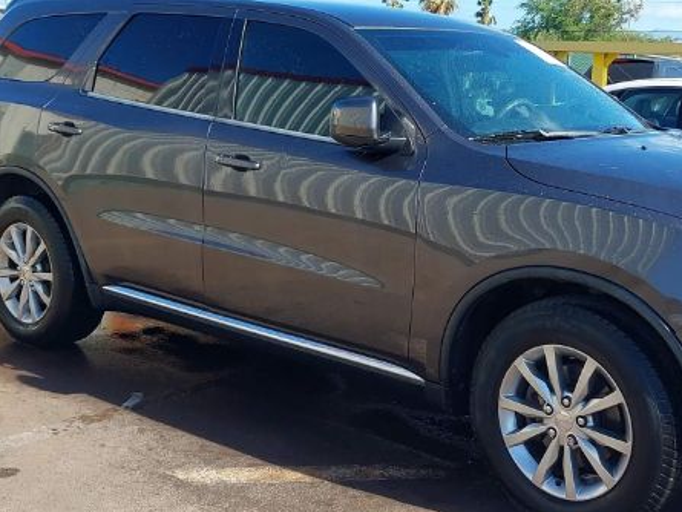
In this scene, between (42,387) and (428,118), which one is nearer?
(428,118)

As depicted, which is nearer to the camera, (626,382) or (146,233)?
(626,382)

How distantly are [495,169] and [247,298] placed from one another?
137 cm

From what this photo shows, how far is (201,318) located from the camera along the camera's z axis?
194 inches

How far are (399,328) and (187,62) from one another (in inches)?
70.5

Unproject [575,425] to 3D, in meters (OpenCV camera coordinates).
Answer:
(0.79, 0.57, 3.60)

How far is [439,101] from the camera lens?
4.18 metres

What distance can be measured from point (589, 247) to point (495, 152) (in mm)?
592

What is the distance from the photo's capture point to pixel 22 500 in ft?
13.4

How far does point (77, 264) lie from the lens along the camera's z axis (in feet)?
18.5

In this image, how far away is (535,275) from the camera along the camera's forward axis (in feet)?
12.0

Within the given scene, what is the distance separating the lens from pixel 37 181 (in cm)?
567

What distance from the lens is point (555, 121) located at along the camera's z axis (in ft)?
14.4

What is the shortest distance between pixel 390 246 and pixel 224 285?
3.27ft

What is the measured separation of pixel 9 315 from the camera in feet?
19.6

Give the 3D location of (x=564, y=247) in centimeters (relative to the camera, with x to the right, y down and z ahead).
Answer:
(75, -3, 355)

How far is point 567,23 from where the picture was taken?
65.9 m

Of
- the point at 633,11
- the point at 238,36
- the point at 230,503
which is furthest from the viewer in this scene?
the point at 633,11

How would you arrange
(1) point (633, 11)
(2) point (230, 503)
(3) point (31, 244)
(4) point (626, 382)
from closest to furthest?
1. (4) point (626, 382)
2. (2) point (230, 503)
3. (3) point (31, 244)
4. (1) point (633, 11)

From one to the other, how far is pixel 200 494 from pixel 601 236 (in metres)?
1.80

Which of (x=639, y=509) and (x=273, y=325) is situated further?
(x=273, y=325)

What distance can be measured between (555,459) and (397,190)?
114 centimetres

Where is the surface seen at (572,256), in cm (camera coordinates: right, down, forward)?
(77, 0, 353)
